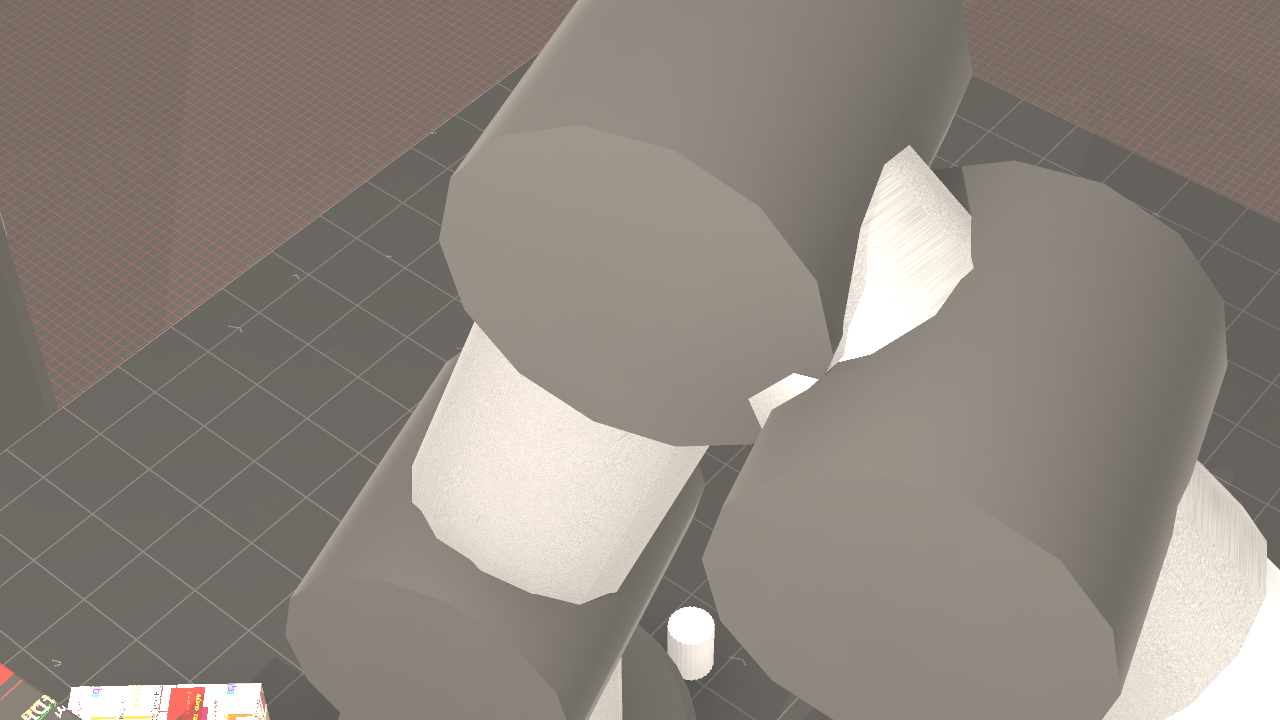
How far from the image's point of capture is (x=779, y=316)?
498 mm

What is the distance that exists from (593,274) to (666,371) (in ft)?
0.106

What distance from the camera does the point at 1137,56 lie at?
2.421 metres

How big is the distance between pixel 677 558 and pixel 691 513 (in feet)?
0.519

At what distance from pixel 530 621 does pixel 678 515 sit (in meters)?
0.086

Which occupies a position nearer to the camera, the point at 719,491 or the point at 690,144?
the point at 690,144

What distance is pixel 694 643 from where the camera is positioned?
83.1 centimetres

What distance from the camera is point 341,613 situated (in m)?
0.673

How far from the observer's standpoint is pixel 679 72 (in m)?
0.493

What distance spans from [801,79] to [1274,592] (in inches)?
7.19

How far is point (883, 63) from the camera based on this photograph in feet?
1.714

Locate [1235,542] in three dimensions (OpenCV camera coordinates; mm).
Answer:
(148, 45, 536)

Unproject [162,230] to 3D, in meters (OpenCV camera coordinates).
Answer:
(-0.496, -0.135, 2.237)

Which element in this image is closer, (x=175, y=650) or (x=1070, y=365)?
(x=1070, y=365)

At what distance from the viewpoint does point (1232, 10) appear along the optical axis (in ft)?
8.126

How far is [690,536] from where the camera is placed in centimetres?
89.7

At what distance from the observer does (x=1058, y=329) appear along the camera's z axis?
50.0cm

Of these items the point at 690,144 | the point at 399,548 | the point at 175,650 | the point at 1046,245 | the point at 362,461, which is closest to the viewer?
the point at 690,144

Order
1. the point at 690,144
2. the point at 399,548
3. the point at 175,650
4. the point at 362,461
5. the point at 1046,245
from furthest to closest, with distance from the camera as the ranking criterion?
the point at 362,461, the point at 175,650, the point at 399,548, the point at 1046,245, the point at 690,144

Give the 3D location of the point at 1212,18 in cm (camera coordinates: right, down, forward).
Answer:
(65.6, -39.1, 246.7)

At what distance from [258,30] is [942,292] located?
205.2 centimetres

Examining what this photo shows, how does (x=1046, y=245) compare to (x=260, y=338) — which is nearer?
(x=1046, y=245)

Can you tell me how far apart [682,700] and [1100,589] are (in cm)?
34.6
